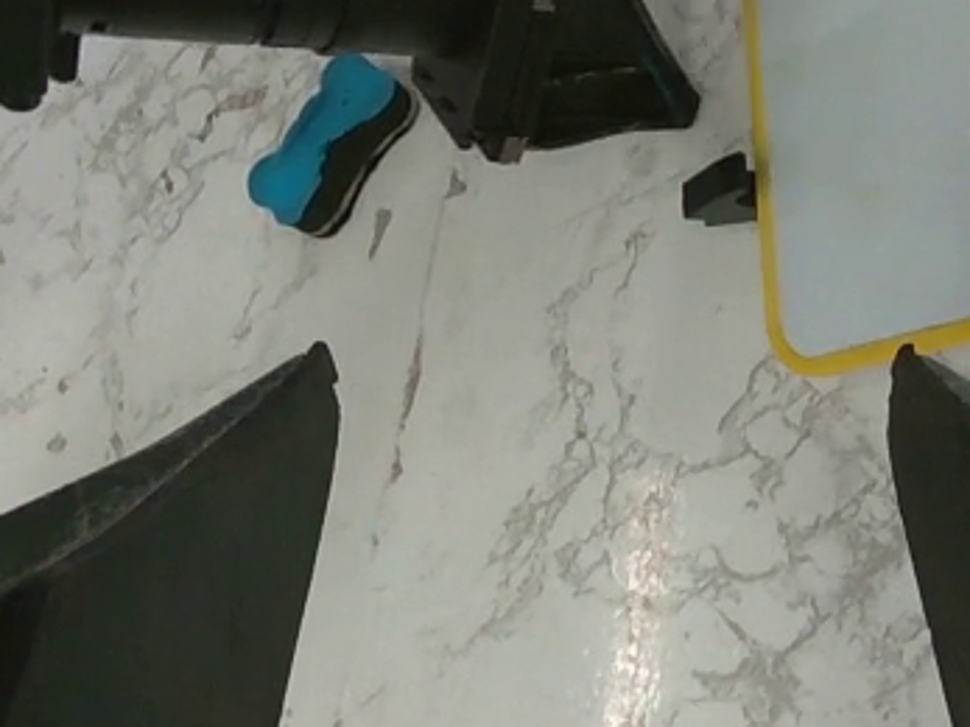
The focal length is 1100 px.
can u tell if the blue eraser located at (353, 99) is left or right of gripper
Left.

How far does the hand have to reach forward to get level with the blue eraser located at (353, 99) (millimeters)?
239 millimeters.

